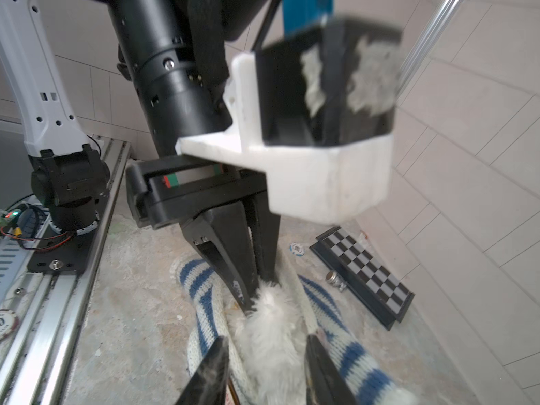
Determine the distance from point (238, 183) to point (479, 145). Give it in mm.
around 669 millimetres

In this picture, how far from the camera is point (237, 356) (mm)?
around 113 millimetres

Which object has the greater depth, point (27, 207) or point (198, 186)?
point (27, 207)

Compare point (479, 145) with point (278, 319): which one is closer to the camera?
point (278, 319)

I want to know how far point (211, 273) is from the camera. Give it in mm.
around 146 millimetres

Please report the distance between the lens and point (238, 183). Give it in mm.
around 121 millimetres

